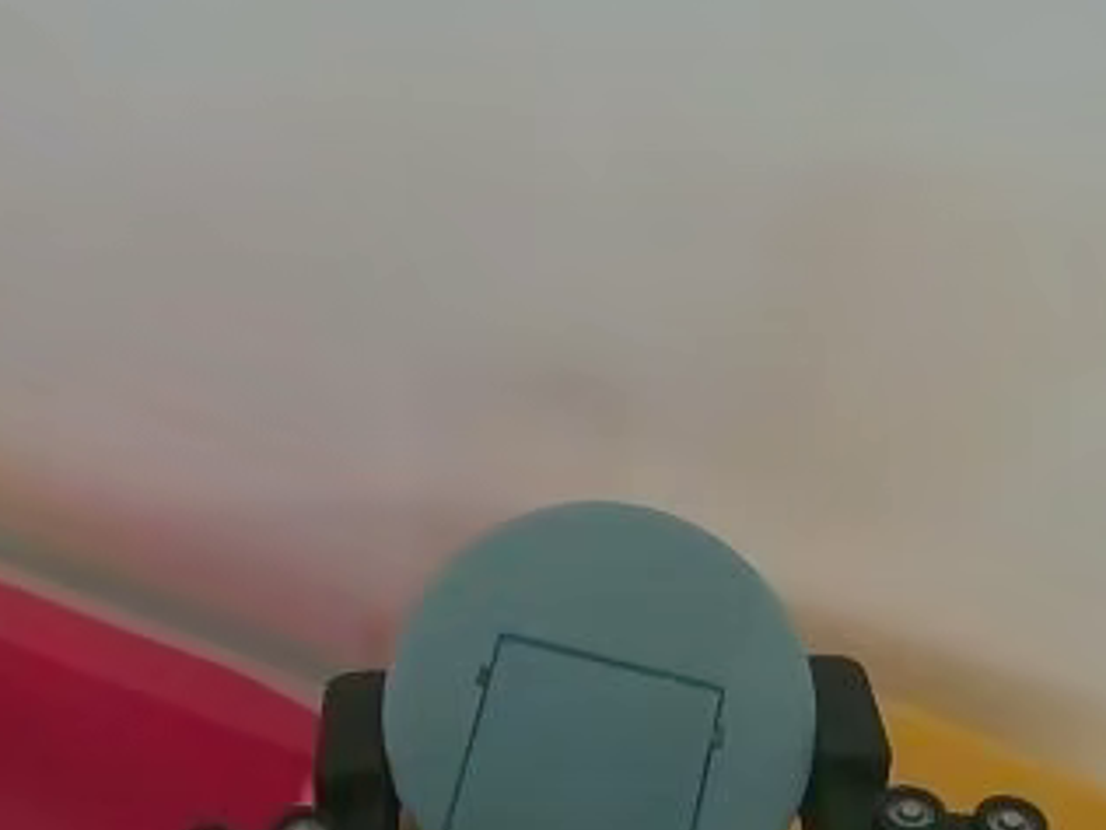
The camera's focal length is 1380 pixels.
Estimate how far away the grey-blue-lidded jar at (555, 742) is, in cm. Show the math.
True span: about 4.9 cm
Edges: (415, 817), (789, 619)
Span in the image = sqrt((789 - 415)^2 + (817 - 619)^2) = 423 px
Distance = focal length * true span / span in the image = 1380 * 4.9 / 423 = 16.0 cm
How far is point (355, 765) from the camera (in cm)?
15.8
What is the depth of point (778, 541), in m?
0.322
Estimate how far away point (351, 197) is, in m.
0.286
